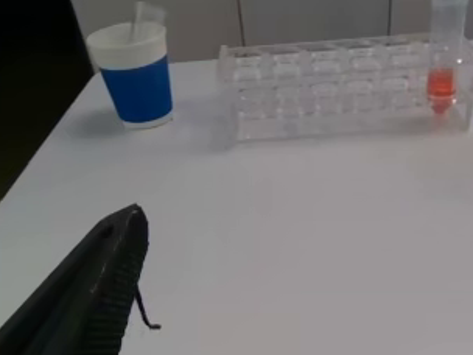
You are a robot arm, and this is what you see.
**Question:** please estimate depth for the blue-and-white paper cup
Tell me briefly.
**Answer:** That's 48.3 cm.

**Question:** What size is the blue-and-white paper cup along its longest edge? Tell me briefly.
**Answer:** close to 11.0 cm

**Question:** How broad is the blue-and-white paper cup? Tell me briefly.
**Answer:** It measures about 6.3 cm.

